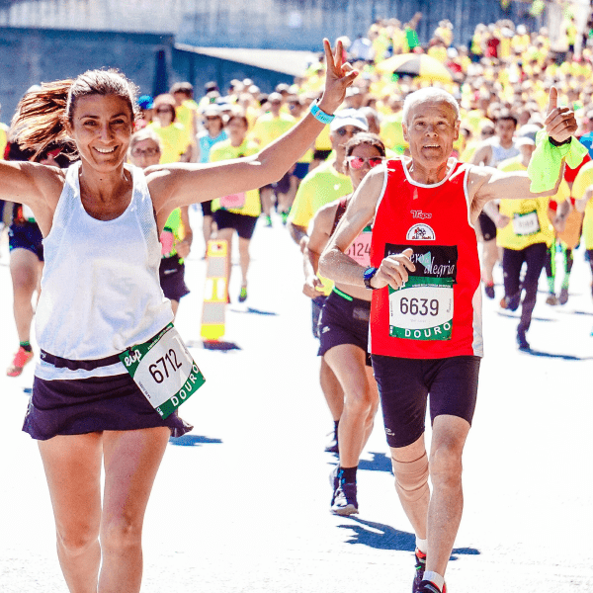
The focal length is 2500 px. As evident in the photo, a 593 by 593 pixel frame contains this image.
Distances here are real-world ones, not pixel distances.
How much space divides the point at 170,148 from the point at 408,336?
21.0 meters

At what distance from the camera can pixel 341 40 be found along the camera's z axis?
786cm

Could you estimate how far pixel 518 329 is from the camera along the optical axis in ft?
72.2

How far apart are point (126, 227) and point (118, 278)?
148mm

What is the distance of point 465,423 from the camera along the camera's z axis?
29.0ft

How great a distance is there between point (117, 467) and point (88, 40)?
55.5 meters

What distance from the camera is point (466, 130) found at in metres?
36.7

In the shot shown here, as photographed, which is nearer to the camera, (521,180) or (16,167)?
(16,167)

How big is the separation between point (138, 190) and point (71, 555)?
1140mm

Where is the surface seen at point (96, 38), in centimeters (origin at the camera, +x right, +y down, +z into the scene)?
(-498, -643, 6234)

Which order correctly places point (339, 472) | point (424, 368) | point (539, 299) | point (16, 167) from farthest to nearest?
point (539, 299)
point (339, 472)
point (424, 368)
point (16, 167)

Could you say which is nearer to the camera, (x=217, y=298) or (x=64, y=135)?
(x=64, y=135)

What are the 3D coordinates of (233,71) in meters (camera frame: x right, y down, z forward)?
(-1.65, -5.90, 65.75)

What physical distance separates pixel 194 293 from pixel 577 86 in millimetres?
29900

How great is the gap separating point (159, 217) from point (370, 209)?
1.92 m

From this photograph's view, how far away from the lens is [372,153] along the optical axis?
12805 mm

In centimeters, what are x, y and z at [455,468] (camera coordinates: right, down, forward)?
(54, 59, 859)

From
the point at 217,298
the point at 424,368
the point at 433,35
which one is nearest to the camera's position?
the point at 424,368

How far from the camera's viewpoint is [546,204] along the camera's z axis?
22844 millimetres

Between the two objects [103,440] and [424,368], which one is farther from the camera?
[424,368]

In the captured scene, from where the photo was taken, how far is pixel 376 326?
936 centimetres

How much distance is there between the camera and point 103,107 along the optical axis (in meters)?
7.45

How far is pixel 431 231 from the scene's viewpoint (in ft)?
29.9
